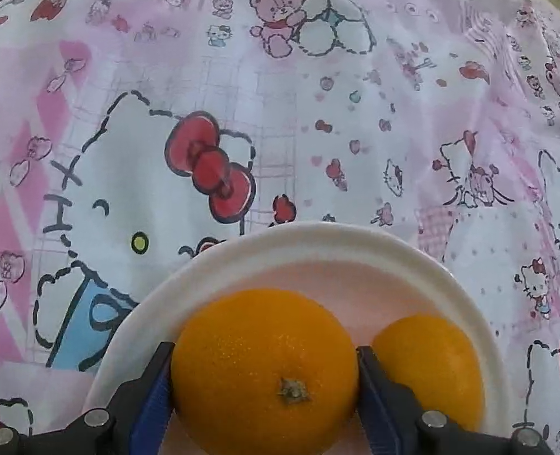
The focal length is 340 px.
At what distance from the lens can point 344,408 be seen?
9.1 cm

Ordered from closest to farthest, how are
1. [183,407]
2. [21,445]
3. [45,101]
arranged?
[21,445] < [183,407] < [45,101]

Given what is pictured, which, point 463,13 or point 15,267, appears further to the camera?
point 463,13

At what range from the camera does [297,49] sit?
0.19 metres

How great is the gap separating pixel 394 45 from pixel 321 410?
0.25 meters

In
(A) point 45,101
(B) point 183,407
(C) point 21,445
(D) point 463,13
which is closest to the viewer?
(C) point 21,445

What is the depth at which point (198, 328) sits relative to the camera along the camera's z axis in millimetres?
99

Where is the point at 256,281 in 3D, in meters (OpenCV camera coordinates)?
(-0.009, 0.021, 0.133)

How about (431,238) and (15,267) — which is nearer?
(15,267)

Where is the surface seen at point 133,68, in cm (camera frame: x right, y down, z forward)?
(-7.8, -9.0, 16.2)

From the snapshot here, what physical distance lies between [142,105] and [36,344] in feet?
0.40

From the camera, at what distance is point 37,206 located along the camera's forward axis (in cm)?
12.2

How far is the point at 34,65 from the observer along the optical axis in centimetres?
13.9

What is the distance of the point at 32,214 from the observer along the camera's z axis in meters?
0.12

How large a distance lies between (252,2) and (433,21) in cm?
17.2

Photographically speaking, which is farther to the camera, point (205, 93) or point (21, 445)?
point (205, 93)

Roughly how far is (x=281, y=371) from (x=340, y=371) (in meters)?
0.02

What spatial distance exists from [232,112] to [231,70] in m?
0.03

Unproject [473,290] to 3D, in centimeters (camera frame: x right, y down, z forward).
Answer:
(11.0, 3.3, 17.0)

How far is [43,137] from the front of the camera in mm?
132

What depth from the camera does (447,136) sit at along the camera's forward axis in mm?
199

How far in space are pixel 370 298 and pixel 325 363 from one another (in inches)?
2.51

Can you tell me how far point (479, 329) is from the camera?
146 mm
